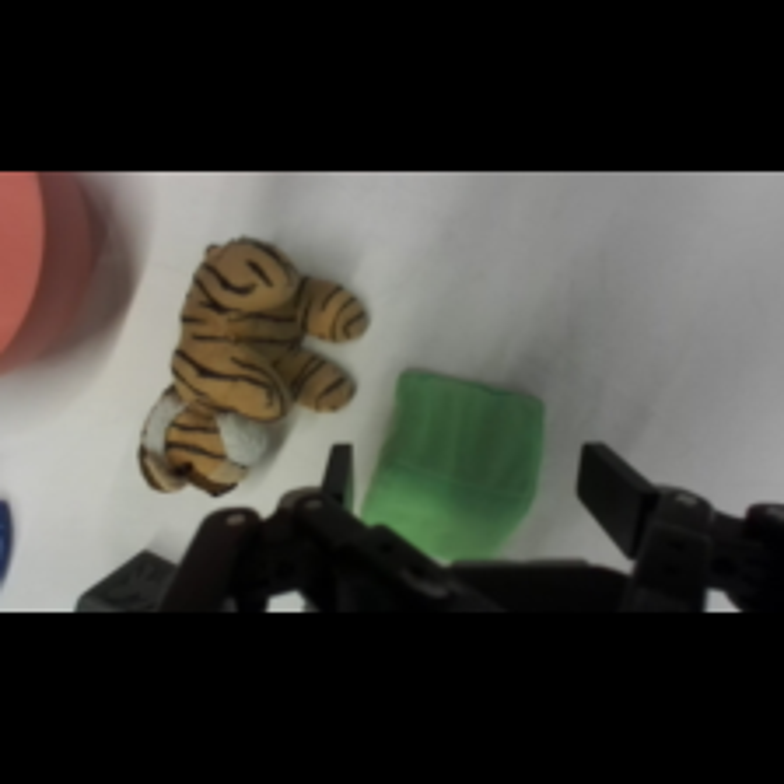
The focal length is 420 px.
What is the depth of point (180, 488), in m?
0.21
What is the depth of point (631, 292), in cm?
22.8
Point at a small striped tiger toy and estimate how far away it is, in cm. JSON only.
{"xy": [239, 362], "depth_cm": 18.8}
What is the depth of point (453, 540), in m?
0.21
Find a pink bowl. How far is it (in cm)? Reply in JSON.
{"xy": [47, 260], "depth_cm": 19.4}
